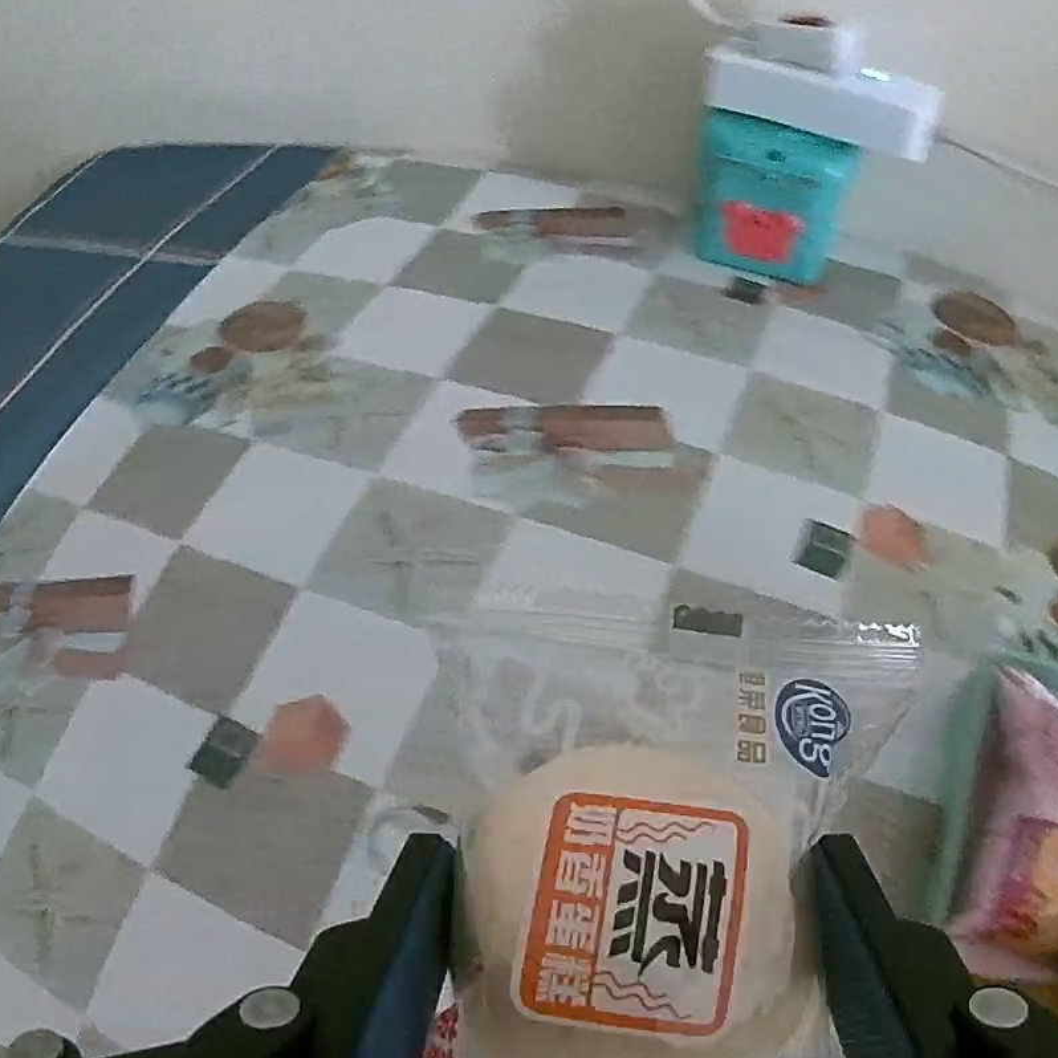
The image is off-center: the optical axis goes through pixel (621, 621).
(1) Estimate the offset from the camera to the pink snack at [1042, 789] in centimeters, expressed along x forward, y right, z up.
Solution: (23.1, 13.2, -4.5)
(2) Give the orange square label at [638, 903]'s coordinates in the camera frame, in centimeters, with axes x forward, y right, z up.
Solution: (9.3, 0.2, -3.1)
